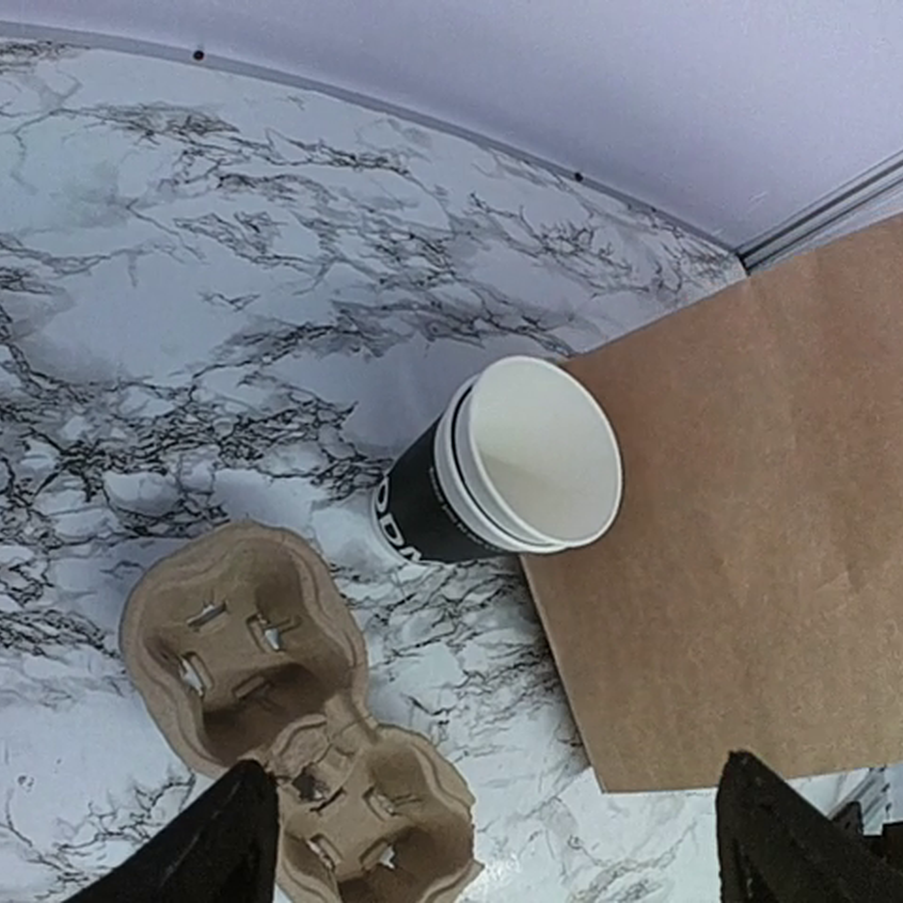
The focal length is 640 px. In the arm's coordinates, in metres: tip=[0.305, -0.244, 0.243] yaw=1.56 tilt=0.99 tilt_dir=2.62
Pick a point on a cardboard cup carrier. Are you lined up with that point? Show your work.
Cardboard cup carrier: at (290, 734)
Going straight down, the gripper lands at: (215, 727)
Gap right in the picture: about 0.028 m
Gap up in the picture: about 0.000 m
Picture right, in the arm's axes = (cos(yaw), sin(yaw)) = (cos(1.56), sin(1.56)) = (0.011, 1.000)
Picture up, in the arm's axes = (-sin(yaw), cos(yaw)) = (-1.000, 0.011)
Move = gap right * picture right + gap up * picture up = 0.028 * (0.011, 1.000) + 0.000 * (-1.000, 0.011) = (0.000, 0.028) m
Target = tip + move = (0.305, -0.244) + (0.000, 0.028) = (0.305, -0.216) m
Distance to move = sqrt(0.000^2 + 0.028^2) = 0.028 m
Lined up (within 0.02 m)? 0.028 >= 0.02, so no
